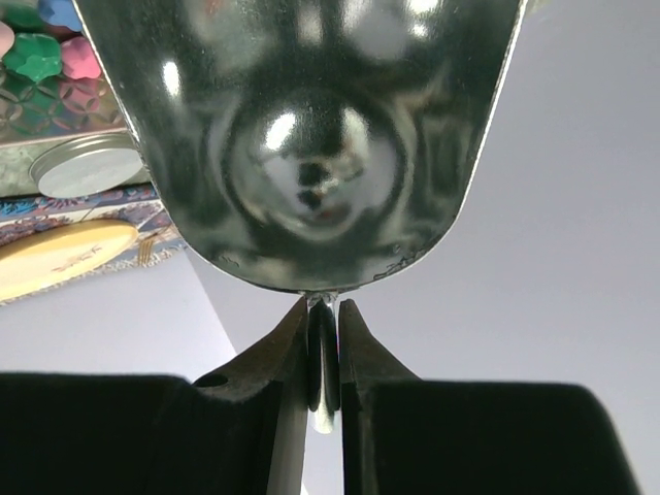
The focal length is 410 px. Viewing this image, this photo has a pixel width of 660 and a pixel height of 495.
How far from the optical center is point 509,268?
62.7 cm

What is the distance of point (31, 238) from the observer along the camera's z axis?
41.5 centimetres

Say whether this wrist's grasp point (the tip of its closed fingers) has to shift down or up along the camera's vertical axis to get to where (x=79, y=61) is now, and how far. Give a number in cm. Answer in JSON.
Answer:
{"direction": "up", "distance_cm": 11.1}

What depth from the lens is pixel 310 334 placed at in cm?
11.0

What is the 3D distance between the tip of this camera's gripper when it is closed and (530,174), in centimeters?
54.0

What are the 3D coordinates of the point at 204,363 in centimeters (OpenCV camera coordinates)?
(-28.3, 24.9, 85.8)

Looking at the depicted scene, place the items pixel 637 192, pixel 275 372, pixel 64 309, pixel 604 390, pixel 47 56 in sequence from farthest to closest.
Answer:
pixel 64 309 > pixel 604 390 > pixel 637 192 > pixel 47 56 > pixel 275 372

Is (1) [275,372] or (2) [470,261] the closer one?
(1) [275,372]

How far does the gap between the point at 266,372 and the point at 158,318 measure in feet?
2.74

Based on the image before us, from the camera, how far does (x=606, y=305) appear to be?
22.53 inches

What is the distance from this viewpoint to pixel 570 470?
0.095 feet

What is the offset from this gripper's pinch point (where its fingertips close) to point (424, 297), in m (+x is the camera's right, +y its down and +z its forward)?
(0.155, 0.071, 0.555)

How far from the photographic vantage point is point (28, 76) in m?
0.19

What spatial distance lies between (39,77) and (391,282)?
0.60 meters

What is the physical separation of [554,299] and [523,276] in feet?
0.18

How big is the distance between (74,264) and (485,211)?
23.79 inches

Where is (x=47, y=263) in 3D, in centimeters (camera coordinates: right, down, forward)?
(-36.2, 2.2, 50.0)

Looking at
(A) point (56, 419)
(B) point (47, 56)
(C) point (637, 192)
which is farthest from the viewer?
(C) point (637, 192)

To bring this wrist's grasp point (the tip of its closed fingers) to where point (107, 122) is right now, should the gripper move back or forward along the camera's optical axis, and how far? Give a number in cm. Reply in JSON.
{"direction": "forward", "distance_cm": 7.6}

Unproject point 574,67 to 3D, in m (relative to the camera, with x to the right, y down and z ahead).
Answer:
(0.317, -0.239, 0.538)

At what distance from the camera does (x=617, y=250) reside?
0.56m

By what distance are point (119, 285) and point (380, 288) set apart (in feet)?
1.65

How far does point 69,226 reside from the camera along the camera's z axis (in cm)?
43.9

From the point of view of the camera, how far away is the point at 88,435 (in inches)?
1.20

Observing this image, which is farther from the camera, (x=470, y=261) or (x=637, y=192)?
(x=470, y=261)

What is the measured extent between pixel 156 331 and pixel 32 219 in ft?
1.55

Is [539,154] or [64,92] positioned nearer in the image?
[64,92]
